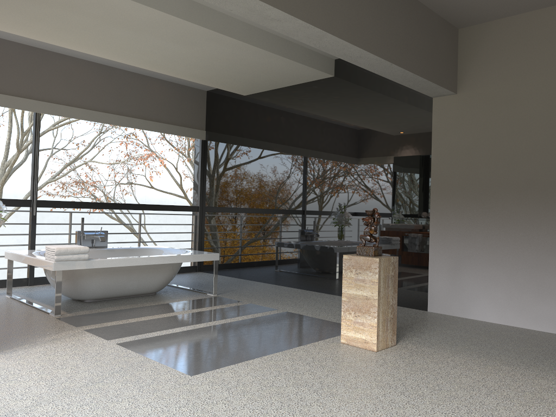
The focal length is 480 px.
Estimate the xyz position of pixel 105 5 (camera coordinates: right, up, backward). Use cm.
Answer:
(-152, 174, -422)

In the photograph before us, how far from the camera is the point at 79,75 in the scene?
6452 mm

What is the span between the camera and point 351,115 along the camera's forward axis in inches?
235

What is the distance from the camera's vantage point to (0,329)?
12.8 feet

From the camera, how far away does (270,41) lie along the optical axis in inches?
210

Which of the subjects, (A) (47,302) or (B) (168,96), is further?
(B) (168,96)

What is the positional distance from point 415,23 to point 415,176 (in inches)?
65.5

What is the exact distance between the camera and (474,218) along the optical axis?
16.0ft

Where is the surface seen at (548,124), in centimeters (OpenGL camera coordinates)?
(250, 73, -444)

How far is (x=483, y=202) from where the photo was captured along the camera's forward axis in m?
4.82

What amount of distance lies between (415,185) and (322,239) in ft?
4.77

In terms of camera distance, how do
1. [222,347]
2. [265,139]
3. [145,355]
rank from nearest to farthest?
[145,355], [222,347], [265,139]

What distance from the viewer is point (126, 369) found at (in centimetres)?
303

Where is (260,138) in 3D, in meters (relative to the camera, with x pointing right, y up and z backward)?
(-0.25, 0.96, -7.06)

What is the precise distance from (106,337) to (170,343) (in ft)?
1.77

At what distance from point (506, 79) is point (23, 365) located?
15.6 feet

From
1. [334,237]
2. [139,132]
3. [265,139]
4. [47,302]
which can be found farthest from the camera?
[139,132]

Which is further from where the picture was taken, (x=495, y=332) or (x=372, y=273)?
(x=495, y=332)

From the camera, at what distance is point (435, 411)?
98.9 inches

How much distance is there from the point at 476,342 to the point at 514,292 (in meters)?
0.93

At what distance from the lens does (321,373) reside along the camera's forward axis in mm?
3068

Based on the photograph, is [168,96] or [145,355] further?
[168,96]

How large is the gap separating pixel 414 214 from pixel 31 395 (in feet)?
13.3
